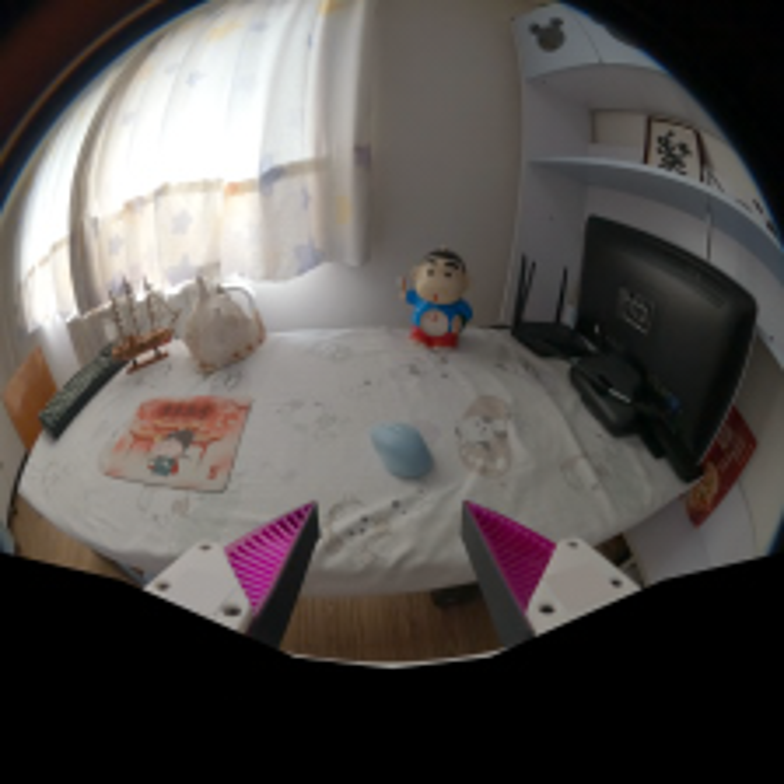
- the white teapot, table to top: 13 cm
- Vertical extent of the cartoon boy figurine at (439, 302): 20 cm
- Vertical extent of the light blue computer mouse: 4 cm
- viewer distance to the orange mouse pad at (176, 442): 40 cm
